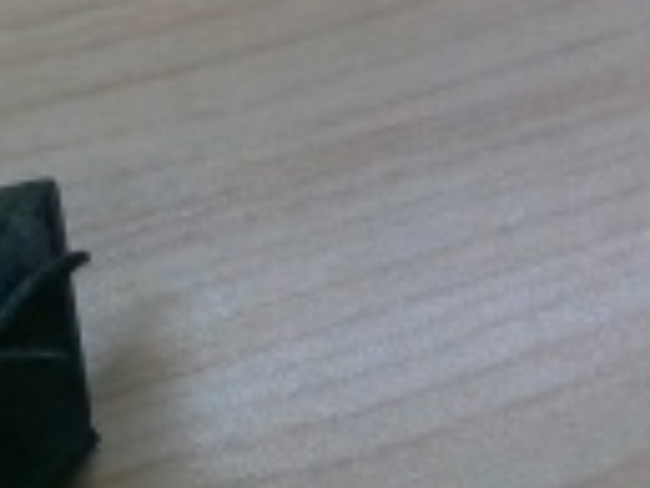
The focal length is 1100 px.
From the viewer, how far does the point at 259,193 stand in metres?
0.11

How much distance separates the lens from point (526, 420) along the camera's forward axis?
3.87 inches

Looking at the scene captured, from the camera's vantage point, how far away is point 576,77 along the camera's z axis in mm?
111

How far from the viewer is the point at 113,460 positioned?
0.341 feet

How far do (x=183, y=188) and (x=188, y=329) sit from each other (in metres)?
0.01

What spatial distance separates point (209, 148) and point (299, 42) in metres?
0.01

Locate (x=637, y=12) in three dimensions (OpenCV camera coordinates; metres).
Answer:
(0.033, -0.025, 0.112)

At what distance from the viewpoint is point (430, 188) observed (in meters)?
0.11

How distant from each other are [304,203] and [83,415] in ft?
0.09

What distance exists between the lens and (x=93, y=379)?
0.352ft

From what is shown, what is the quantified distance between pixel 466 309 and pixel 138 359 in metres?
0.03

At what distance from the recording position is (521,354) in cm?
10.1

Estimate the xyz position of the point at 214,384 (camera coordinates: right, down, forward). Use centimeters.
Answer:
(-1.0, 1.3, 10.5)

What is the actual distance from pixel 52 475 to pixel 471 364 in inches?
1.44

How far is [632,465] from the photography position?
9.5cm

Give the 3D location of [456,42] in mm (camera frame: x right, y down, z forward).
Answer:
(14, -21, 115)

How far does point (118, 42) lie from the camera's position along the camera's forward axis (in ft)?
0.40
